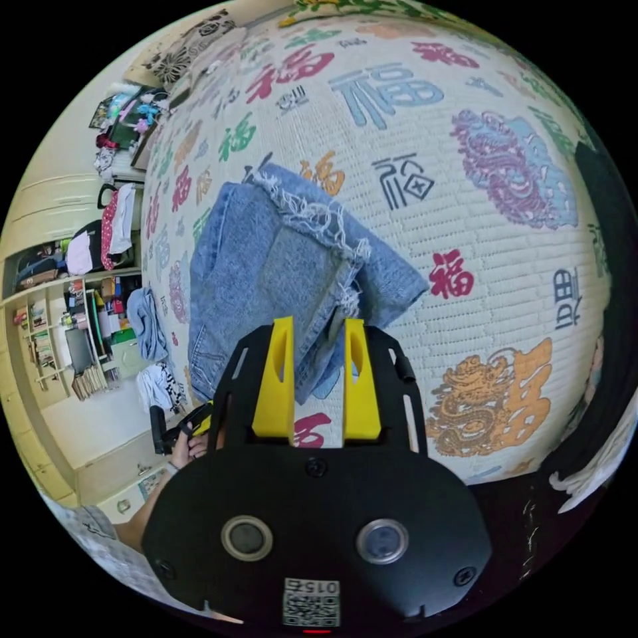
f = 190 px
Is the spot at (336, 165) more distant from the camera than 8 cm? yes
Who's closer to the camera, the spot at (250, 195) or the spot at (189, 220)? the spot at (250, 195)
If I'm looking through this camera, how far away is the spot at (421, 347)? 15.9 cm
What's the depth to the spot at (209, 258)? 21.5 cm
